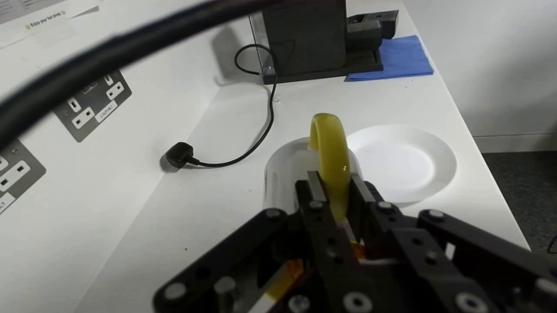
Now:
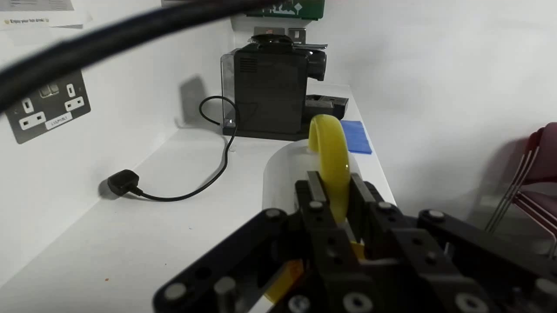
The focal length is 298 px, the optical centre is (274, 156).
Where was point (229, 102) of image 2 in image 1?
[263, 48]
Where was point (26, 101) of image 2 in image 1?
[72, 100]
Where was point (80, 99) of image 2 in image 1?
[119, 84]
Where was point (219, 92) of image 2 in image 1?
[251, 38]
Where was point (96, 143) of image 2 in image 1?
[146, 123]
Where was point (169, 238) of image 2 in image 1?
[232, 203]
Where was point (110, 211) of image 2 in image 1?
[175, 183]
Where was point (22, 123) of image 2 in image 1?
[75, 123]
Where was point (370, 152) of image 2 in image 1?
[431, 72]
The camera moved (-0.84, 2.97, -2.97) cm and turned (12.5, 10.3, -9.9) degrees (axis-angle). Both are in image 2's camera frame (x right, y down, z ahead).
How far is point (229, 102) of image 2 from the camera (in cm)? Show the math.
Match in image 1: (263, 48)
Lens distortion: small
With the camera's turn undone = (263, 48) rotated by (-12.5, -10.3, 9.9) degrees = (223, 111)
Disparity in y = 111 − 102 = 9 px, too small to triangulate
Depth by eye ≈ 81.0 cm
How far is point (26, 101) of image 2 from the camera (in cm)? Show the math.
Match in image 1: (72, 100)
Lens distortion: small
With the camera's turn undone = (72, 100) rotated by (-12.5, -10.3, 9.9) degrees = (0, 119)
Disparity in x = 0 − 26 = -26 px
Pixels from centre = 0 − 274 = -274 px
Depth = (focal length × move right − pixels from centre × move ahead) ÷ disparity = (298 × (-0.84) − (-274) × (-2.97)) ÷ (-26) = (-250.32 − 813.78) ÷ (-26) = -1064.1 ÷ (-26) = 40.9 cm
